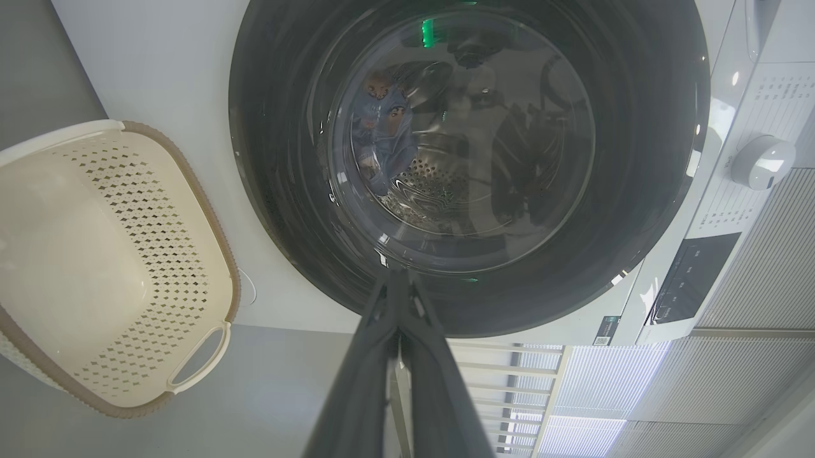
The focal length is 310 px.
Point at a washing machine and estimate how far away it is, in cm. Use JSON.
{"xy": [550, 231], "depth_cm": 36.9}
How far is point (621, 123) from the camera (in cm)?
28.4
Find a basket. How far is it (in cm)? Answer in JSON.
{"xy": [120, 288], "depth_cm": 42.1}
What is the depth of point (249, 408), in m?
0.675
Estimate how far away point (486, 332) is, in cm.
41.9
